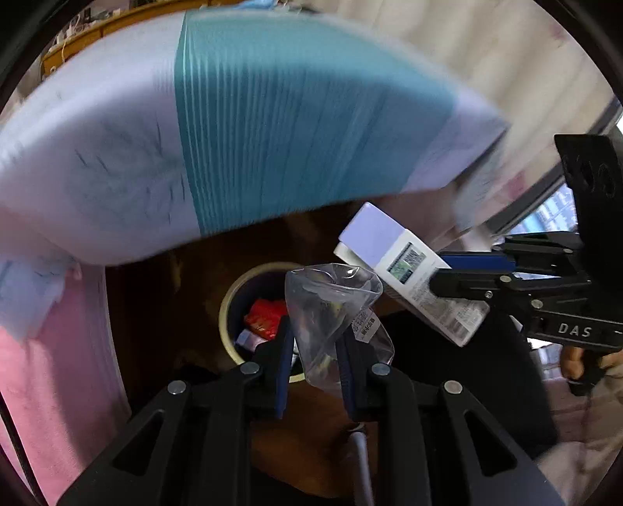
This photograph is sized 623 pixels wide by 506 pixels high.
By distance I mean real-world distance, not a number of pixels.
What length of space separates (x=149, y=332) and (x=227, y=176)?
2.148 ft

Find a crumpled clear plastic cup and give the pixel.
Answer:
(327,299)

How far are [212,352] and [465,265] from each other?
25.59 inches

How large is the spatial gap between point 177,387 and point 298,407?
64.2 cm

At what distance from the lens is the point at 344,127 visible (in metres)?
0.15

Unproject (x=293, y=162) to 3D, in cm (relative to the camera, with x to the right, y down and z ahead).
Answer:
(-1.2, -7.2, 16.1)

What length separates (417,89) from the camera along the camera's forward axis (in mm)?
136

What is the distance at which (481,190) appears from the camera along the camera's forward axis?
33.1 cm

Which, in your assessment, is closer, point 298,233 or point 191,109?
point 191,109

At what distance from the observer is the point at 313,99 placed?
4.67 inches

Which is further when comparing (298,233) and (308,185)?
(298,233)

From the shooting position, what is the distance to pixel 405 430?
0.156ft

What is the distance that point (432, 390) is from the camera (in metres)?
0.07

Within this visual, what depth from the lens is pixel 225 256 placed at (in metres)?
0.74

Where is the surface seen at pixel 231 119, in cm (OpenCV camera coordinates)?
(-4.3, -7.9, 10.9)

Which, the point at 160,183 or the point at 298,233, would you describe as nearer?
the point at 160,183

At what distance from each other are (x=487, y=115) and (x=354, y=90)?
21.1 cm

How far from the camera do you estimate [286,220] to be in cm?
85.4

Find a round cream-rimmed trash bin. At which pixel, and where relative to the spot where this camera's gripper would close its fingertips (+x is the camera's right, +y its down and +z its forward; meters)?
(226,311), offset (-0.161, 0.058, 0.301)

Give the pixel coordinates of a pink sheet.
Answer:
(46, 350)

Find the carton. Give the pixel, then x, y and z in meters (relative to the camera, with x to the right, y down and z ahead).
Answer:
(405, 268), at (0.058, 0.003, 0.138)
